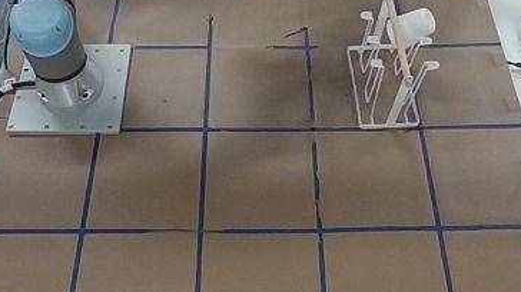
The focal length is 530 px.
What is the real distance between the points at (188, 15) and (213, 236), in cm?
60.5
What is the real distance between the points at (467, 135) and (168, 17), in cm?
77.8
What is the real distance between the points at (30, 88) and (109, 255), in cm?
45.0
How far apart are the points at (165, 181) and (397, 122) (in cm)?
52.6
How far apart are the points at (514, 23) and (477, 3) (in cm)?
14.5
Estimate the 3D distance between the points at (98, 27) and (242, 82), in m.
0.404
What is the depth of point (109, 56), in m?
1.270
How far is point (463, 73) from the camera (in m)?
1.248
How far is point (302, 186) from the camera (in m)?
1.112
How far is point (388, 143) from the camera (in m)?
1.155
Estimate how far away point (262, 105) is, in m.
1.217
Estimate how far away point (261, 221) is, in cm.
107.3
